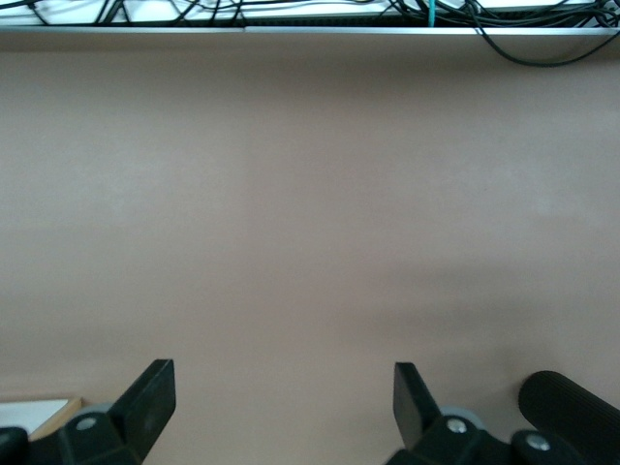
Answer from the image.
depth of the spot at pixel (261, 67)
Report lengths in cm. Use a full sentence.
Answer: From the lens, the spot at pixel (261, 67) is about 57 cm away.
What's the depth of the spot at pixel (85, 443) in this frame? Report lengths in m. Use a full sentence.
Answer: The spot at pixel (85, 443) lies at roughly 0.10 m from the camera.
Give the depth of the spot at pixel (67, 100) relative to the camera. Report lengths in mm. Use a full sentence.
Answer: From the lens, the spot at pixel (67, 100) is about 554 mm away.
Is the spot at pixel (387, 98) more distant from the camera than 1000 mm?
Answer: No.
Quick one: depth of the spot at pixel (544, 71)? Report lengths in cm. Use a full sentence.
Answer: Relative to the camera, the spot at pixel (544, 71) sits at a depth of 59 cm.
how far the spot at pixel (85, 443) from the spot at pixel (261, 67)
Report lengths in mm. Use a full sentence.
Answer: The straight-line distance between the spot at pixel (85, 443) and the spot at pixel (261, 67) is 562 mm.
